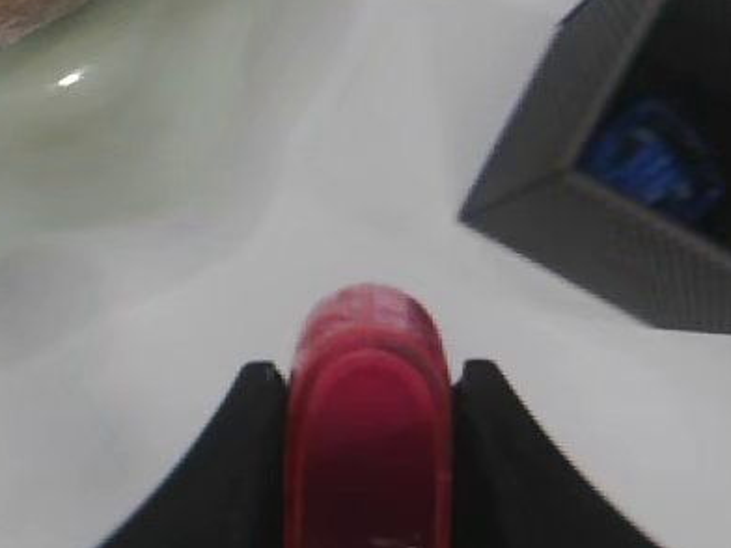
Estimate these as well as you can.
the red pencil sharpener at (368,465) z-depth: 0.105 m
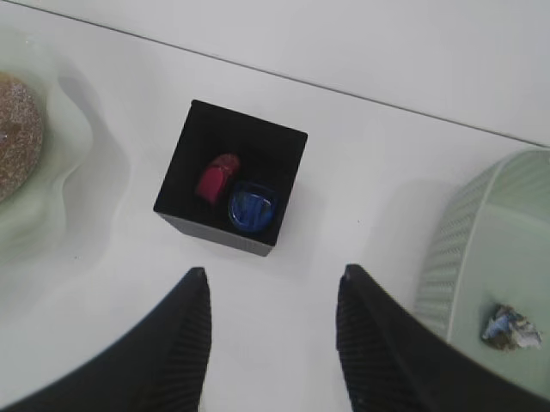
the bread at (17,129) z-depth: 0.298 m
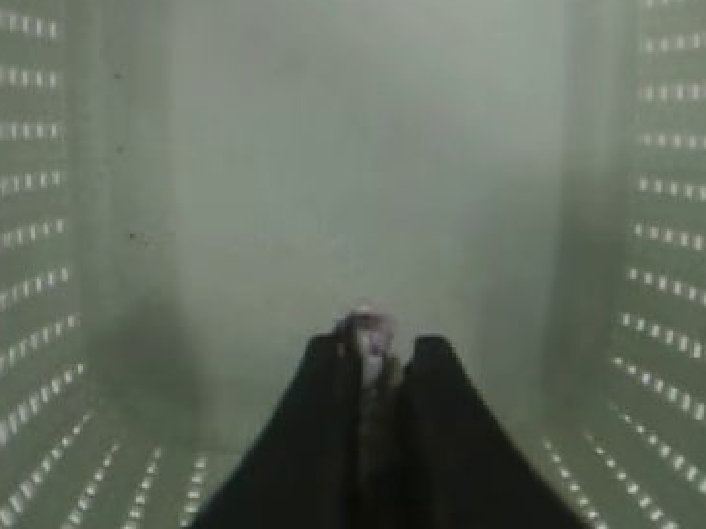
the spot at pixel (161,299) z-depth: 0.218 m
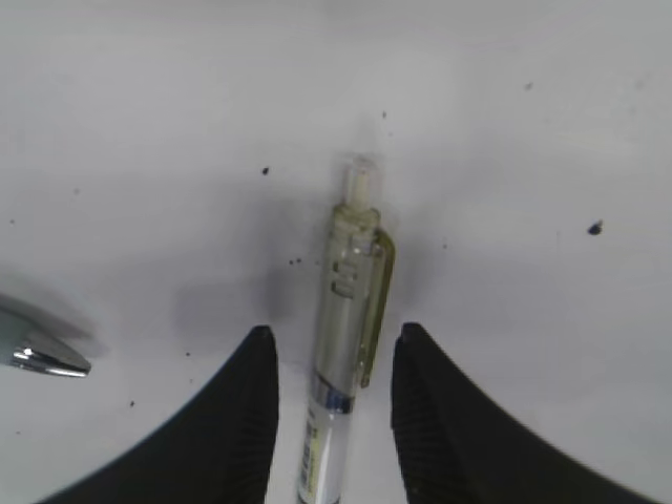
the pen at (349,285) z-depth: 0.118 m
